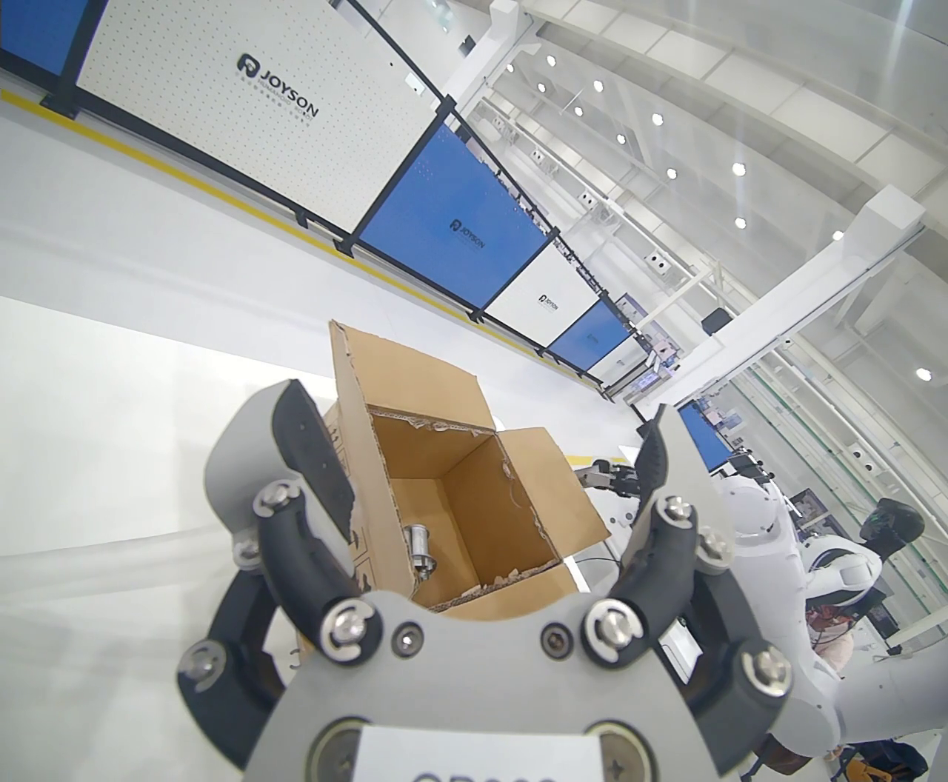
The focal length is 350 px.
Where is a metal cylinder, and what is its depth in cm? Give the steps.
Pixel: (416, 533)
Opposite edges: (413, 524), (429, 577)
Apparent span = sqrt((429 - 413)**2 + (577 - 524)**2) = 55 px
True span ~ 7.3 cm
Distance from the camera = focal length * true span / apparent span = 350 * 7.3 / 55 = 46.5 cm
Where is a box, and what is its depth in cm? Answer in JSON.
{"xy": [501, 503], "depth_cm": 57.4}
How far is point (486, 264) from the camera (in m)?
3.088
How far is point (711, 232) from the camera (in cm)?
597.5
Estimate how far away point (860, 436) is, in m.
5.156
